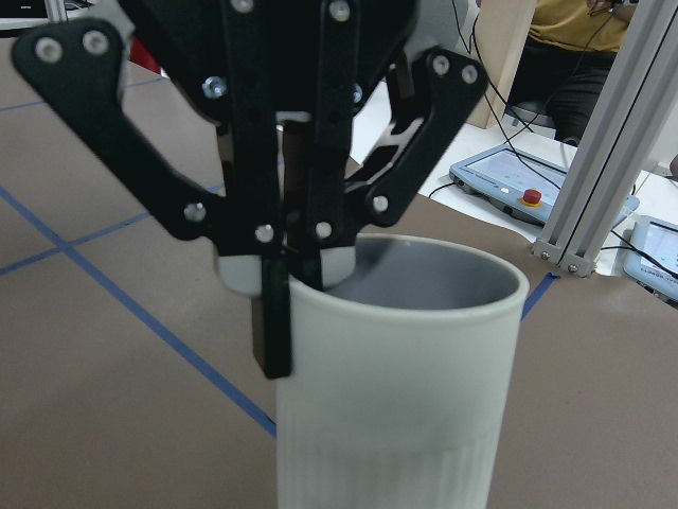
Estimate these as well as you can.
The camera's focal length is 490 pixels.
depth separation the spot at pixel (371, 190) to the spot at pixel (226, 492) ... 17cm
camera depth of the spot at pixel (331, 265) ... 16cm
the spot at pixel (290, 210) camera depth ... 15cm
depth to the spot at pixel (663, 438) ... 39cm
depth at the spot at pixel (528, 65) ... 148cm
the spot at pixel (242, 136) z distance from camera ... 13cm
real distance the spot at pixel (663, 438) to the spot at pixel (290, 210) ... 40cm
